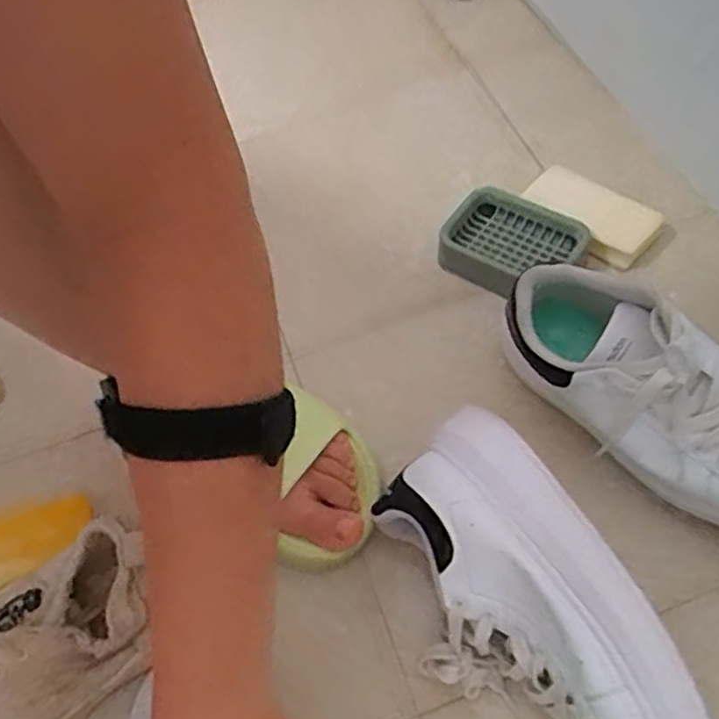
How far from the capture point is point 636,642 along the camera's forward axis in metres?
0.346

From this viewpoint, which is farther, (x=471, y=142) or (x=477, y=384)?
(x=471, y=142)

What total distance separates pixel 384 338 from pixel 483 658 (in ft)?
0.923

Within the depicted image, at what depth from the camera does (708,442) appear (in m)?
0.435

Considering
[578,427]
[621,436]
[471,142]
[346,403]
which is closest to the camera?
[621,436]

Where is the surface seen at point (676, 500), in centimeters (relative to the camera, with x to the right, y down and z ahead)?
(22.5, 10.1, 47.0)

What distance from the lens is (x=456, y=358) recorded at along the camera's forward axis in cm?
57.7

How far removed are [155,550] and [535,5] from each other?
0.762 meters

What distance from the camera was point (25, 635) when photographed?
1.367 feet

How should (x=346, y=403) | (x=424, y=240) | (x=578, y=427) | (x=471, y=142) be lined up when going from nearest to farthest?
(x=578, y=427) < (x=346, y=403) < (x=424, y=240) < (x=471, y=142)

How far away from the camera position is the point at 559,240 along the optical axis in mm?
623

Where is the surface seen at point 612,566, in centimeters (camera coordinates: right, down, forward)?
(14.1, 11.5, 36.7)

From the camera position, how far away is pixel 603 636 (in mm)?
355

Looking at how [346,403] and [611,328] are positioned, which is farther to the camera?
[346,403]

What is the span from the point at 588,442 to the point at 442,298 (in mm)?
180

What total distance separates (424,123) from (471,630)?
54.3 centimetres

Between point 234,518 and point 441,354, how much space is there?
334 mm

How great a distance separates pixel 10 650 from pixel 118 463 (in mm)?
191

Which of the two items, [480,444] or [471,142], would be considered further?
[471,142]

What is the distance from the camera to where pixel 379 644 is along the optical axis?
0.457 meters

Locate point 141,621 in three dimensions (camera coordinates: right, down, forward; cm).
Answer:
(-13.8, 16.7, 43.2)

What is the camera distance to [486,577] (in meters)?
0.400

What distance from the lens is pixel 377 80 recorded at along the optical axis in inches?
31.41
